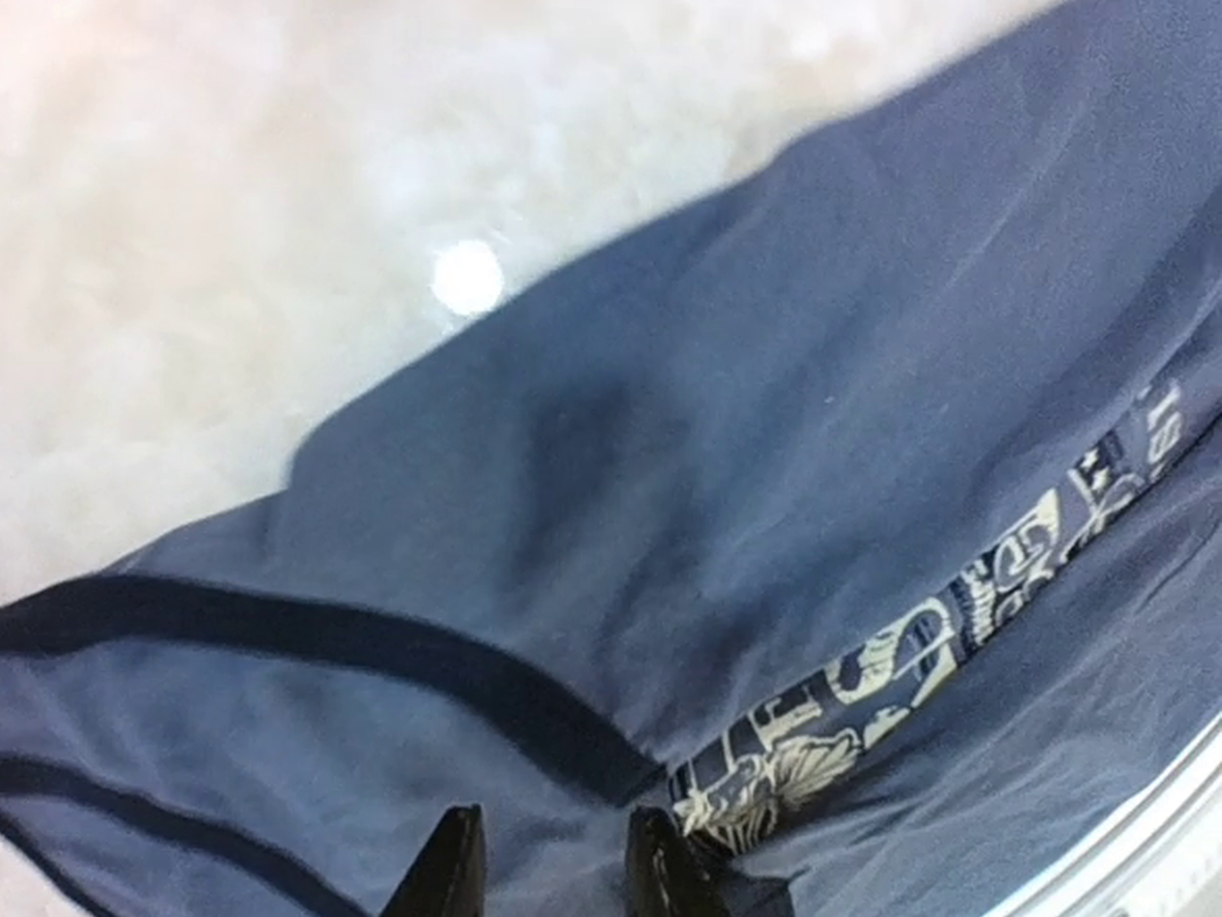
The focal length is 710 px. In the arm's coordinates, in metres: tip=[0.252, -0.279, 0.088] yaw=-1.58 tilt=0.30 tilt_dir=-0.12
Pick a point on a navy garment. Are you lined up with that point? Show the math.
Navy garment: pixel (637, 505)
Where the gripper would land: (544, 639)
Offset right in the picture ≈ 0.023 m
Offset up in the picture ≈ 0.034 m
Picture right, in the arm's axes = (cos(yaw), sin(yaw)) = (cos(-1.58), sin(-1.58)) = (-0.009, -1.000)
Picture up, in the arm's axes = (-sin(yaw), cos(yaw)) = (1.000, -0.009)
Move = offset right × picture right + offset up × picture up = 0.023 × (-0.009, -1.000) + 0.034 × (1.000, -0.009) = (0.034, -0.023) m
Goal = tip + move = (0.252, -0.279) + (0.034, -0.023) = (0.286, -0.302) m
Distance to move = √(0.034² + (-0.023)²) = 0.041 m
Lined up (within 0.02 m)? 0.041 ≥ 0.02, so no
